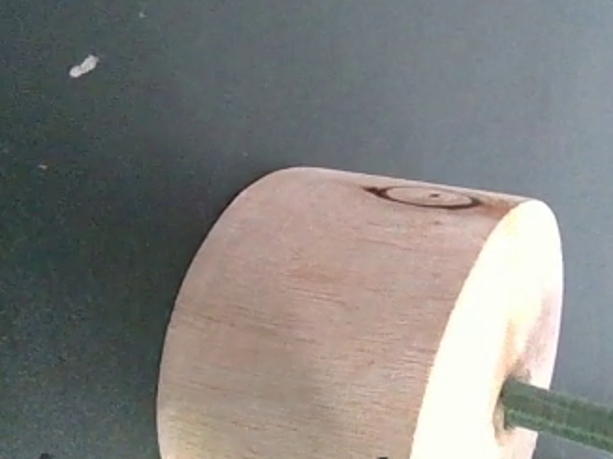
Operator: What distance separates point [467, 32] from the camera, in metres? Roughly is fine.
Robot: 0.23 m
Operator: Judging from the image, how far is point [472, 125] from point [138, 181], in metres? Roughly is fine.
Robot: 0.15 m
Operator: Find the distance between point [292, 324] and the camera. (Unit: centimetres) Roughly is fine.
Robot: 12 cm
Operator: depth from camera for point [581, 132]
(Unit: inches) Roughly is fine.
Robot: 15 in
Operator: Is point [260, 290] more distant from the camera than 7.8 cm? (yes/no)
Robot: yes
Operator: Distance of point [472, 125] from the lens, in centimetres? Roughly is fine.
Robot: 25 cm
